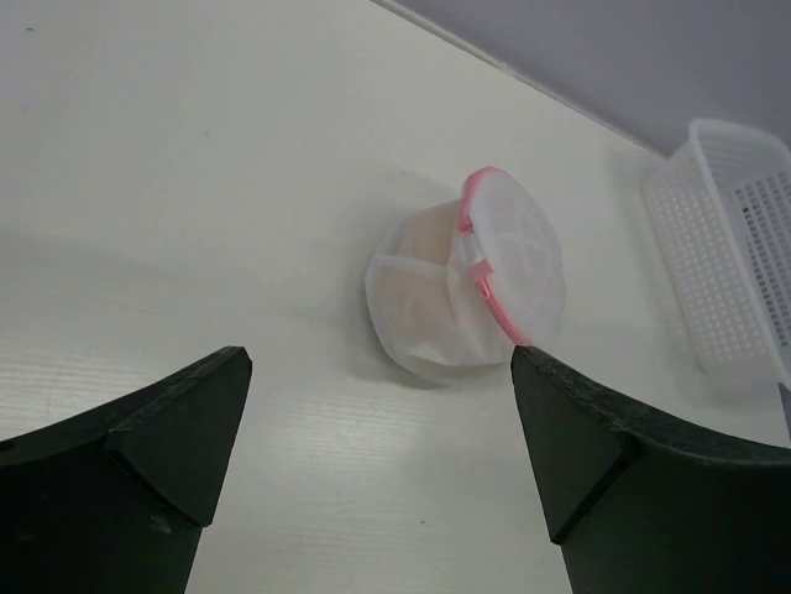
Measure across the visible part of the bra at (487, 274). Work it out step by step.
True size ≈ 16.4 cm
Edges: (382, 345), (553, 231)
Apparent size = √((553 − 382)² + (345 − 231)²) = 206 px
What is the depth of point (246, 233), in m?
0.381
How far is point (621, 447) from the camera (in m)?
0.079
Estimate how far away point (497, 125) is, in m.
0.569
